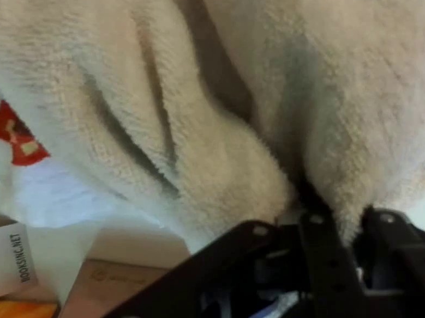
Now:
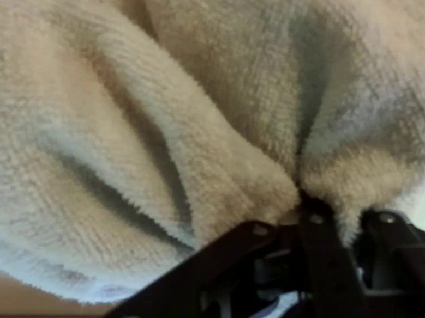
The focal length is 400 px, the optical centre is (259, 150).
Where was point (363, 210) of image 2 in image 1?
moved
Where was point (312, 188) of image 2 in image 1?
moved
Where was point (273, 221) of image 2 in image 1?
moved
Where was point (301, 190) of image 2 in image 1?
moved
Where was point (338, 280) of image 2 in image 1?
on the gripper
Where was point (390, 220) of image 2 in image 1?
on the gripper
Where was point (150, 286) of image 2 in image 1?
on the gripper
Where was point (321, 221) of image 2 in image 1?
on the gripper
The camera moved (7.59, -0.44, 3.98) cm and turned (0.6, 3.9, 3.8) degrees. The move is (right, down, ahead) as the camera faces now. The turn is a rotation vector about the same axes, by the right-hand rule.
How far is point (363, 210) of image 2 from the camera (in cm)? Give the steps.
Match in image 1: it moved, so can't triangulate
Estimated depth ≈ 12.3 cm
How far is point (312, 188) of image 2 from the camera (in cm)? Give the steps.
Match in image 1: it moved, so can't triangulate
Estimated depth ≈ 12.7 cm
